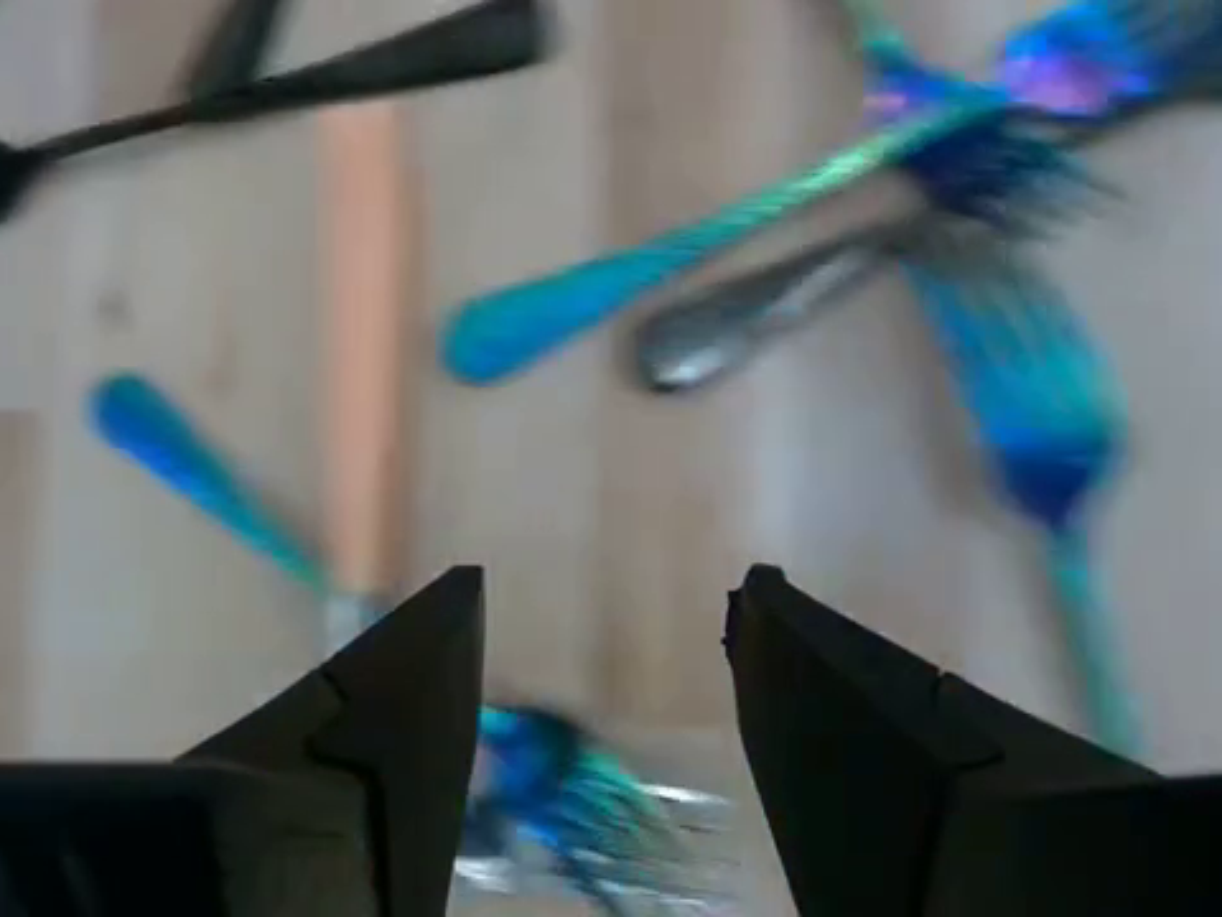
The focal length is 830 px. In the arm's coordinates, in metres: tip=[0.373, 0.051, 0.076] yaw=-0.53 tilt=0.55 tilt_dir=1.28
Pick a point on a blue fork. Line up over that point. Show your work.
Blue fork: at (1029, 368)
Spot straight below the gripper: (617, 603)
Error right in the image ≈ 0.093 m
Error up in the image ≈ 0.051 m
Image right, in the arm's axes = (cos(yaw), sin(yaw)) = (cos(-0.53), sin(-0.53)) = (0.863, -0.506)
Image up, in the arm's axes = (-sin(yaw), cos(yaw)) = (0.506, 0.863)
Move = error right · image right + error up · image up = 0.093 · (0.863, -0.506) + 0.051 · (0.506, 0.863) = (0.106, -0.003) m
Goal = tip + move = (0.373, 0.051) + (0.106, -0.003) = (0.479, 0.048) m
Distance to move = √(0.106² + (-0.003)²) = 0.106 m
Lined up already (within 0.02 m)? 0.106 ≥ 0.02, so no
